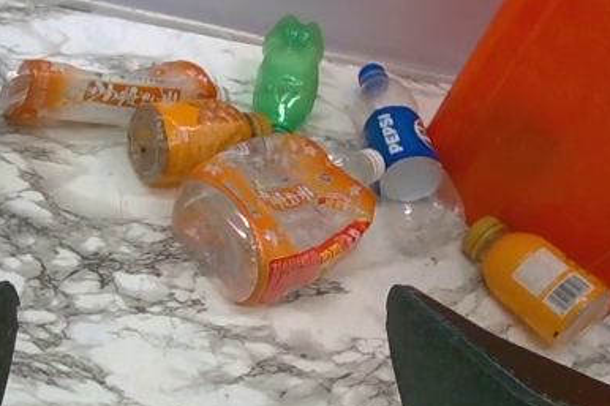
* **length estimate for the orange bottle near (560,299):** 4.7 inches
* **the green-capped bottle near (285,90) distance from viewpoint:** 22.5 inches
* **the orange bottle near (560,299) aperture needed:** 2.4 inches
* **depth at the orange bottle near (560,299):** 18.8 inches
